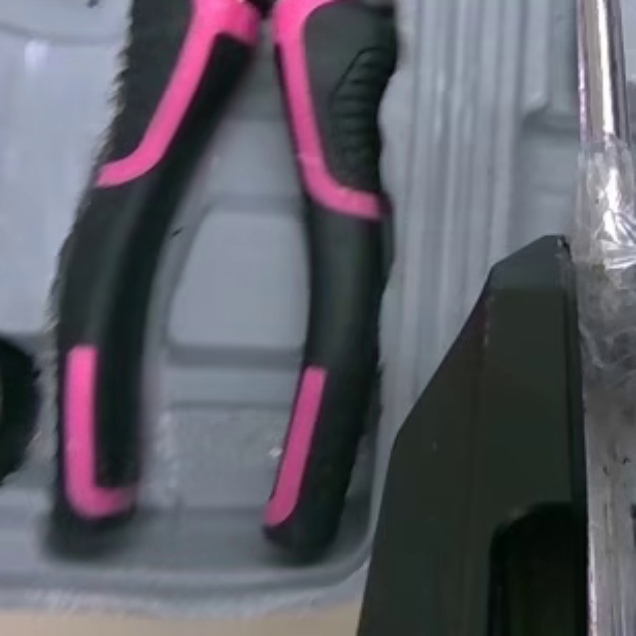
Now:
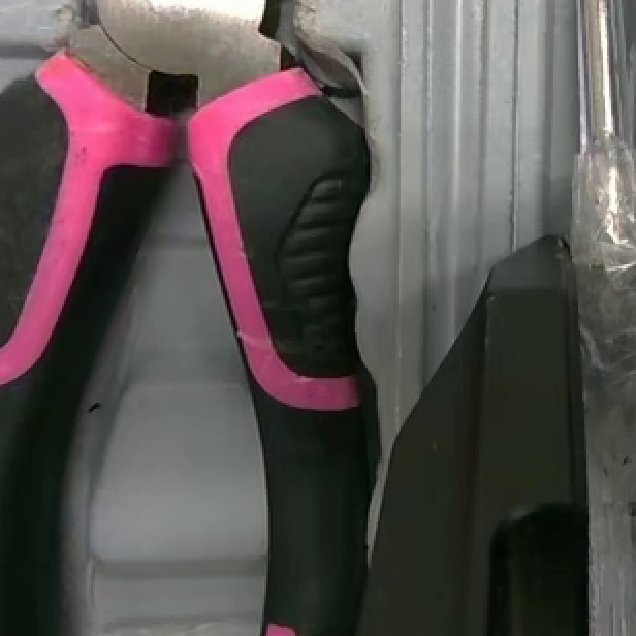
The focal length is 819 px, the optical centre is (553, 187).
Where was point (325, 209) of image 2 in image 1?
[365, 72]
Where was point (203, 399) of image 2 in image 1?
[260, 221]
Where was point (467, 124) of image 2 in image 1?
[468, 22]
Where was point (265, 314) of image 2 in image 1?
[317, 142]
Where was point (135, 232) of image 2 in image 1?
[225, 89]
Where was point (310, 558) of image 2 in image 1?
[335, 328]
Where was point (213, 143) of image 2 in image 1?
[291, 21]
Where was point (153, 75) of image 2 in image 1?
out of view
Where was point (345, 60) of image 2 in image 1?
out of view
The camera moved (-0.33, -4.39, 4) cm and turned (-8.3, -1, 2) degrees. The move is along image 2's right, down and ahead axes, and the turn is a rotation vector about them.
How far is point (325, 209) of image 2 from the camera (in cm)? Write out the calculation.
In image 1: (365, 72)
Lens distortion: small
With the camera's turn undone = (365, 72) rotated by (8.3, 1, -2) degrees = (368, -45)
Parallax in y = -45 - 209 = -254 px
Pixels from centre = -45 - 187 = -232 px
Depth = (focal length · move down - pixels from centre · move ahead) / parallax = (819 · (-4.39) - (-232) · 4) / (-254) = (-3595.41 - (-928)) / (-254) = -2667.41 / (-254) = 10.5 cm
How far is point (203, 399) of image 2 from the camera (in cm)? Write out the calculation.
In image 1: (260, 221)
Lens distortion: small
With the camera's turn undone = (260, 221) rotated by (8.3, 1, -2) degrees = (274, 112)
Parallax in y = 112 - 399 = -287 px
Pixels from centre = 112 - 187 = -75 px
Depth = (focal length · move down - pixels from centre · move ahead) / parallax = (819 · (-4.39) - (-75) · 4) / (-287) = (-3595.41 - (-300)) / (-287) = -3295.41 / (-287) = 11.5 cm
